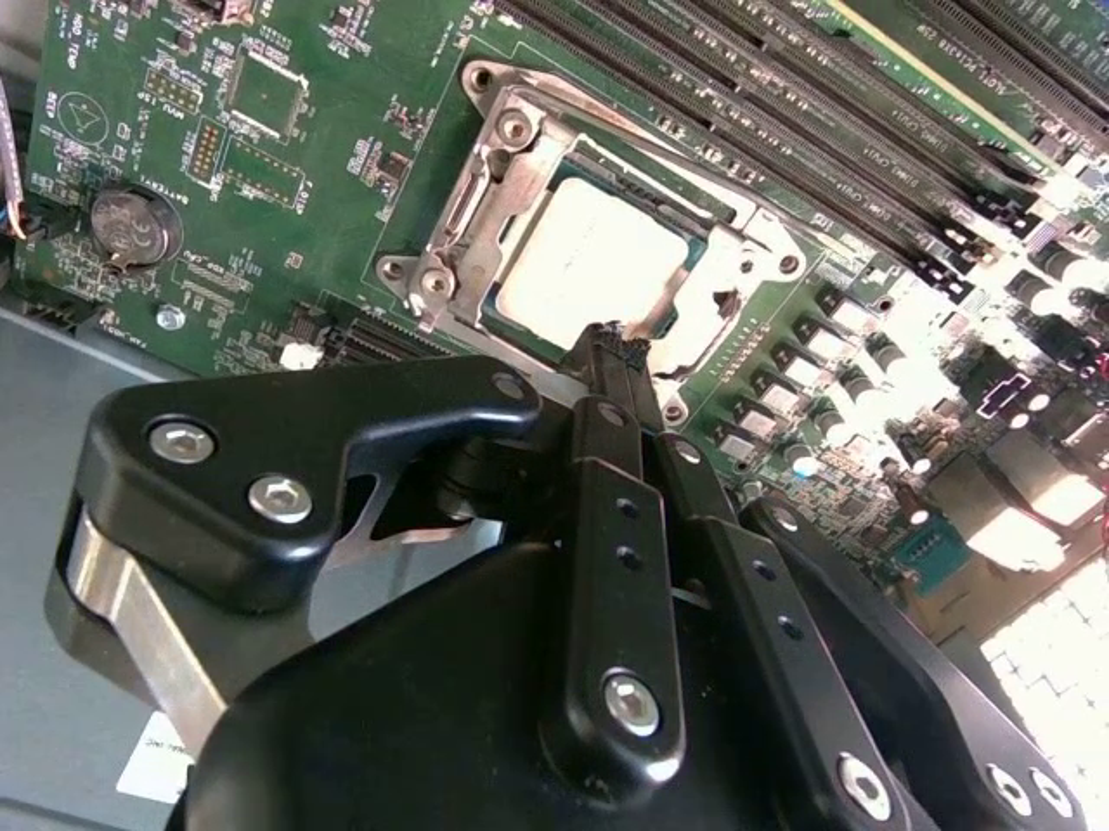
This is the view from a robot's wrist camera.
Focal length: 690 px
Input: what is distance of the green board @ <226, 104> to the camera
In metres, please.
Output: Maybe 0.170 metres.
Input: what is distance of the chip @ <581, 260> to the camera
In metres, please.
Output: Maybe 0.180 metres.
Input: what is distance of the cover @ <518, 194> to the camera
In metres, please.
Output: Maybe 0.173 metres.
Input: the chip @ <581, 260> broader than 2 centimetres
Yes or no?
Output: Yes
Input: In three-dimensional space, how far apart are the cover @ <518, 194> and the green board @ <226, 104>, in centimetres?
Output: Straight line: 7.7 centimetres.
